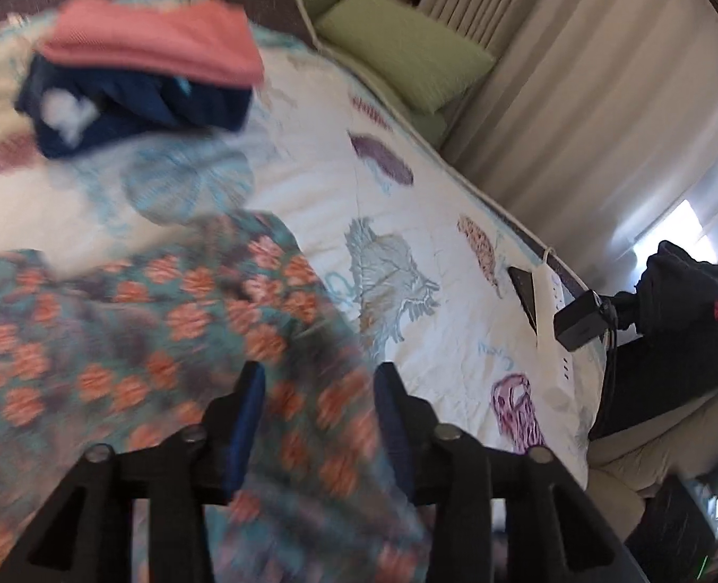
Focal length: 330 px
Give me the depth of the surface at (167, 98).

18.9cm

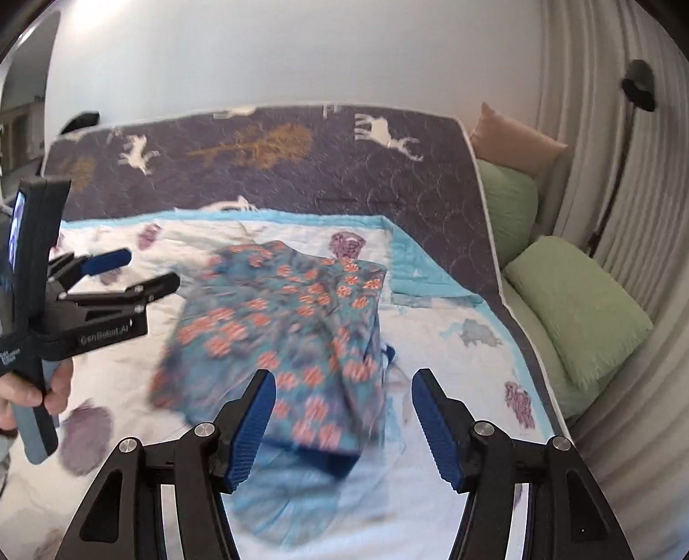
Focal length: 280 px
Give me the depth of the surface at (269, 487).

21.9cm

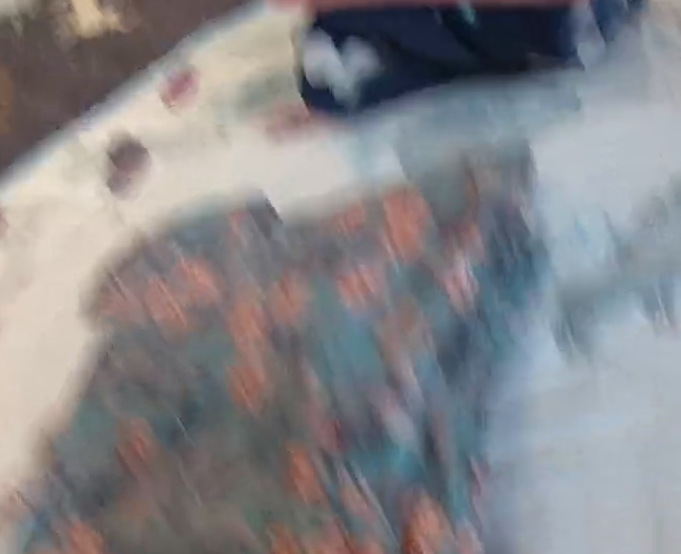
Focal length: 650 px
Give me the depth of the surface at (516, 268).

23.2cm

